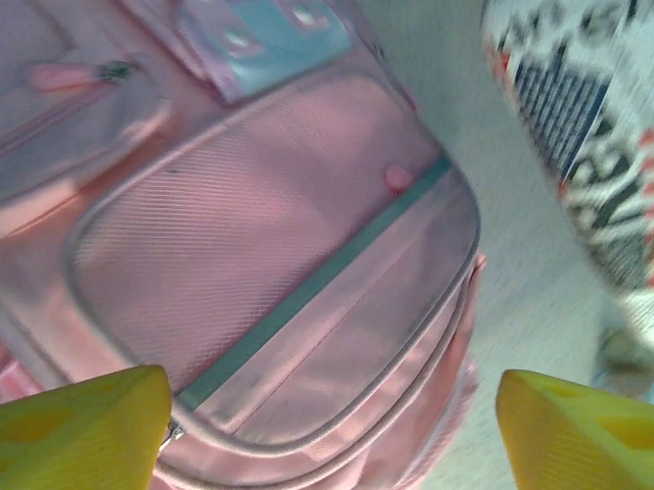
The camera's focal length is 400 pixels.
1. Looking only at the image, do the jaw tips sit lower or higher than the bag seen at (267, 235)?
lower
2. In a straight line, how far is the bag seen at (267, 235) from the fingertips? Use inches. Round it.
around 4 inches
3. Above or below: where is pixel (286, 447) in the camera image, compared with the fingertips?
below
